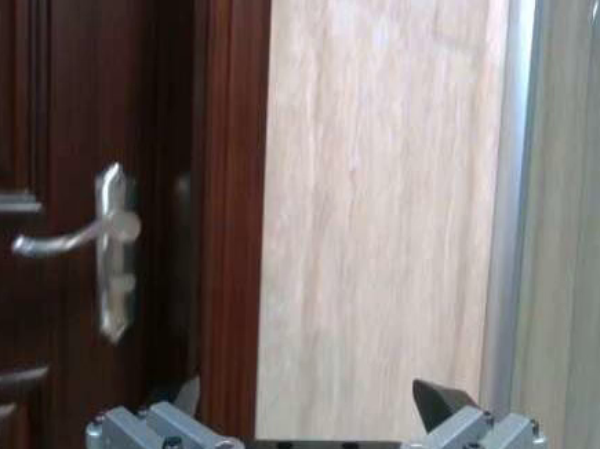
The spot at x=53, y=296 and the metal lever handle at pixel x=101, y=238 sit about 0.066 m from each other.
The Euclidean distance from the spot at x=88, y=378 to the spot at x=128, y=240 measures 0.125 m.
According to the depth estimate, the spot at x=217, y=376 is 0.457 m from the camera.
